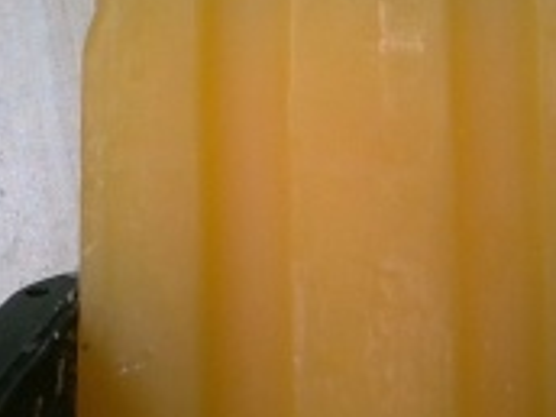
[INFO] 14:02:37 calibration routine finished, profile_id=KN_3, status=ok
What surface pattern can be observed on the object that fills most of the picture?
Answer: It has broad vertical ridges and grooves running along its surface.
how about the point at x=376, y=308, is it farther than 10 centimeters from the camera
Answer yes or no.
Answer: no
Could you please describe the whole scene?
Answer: A yellow-orange object with vertical ridges and grooves occupies most of the view, and a few faint scuffs and glints are visible on it. A pale, whitish surface appears along the left side. A dark, rounded object, possibly part of the gripper, enters at the lower left corner.
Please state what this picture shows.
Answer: The picture shows a close view of a yellow-orange, ridged object, with a pale surface and part of a dark object at the left edge.
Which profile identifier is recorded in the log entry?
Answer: KN_3
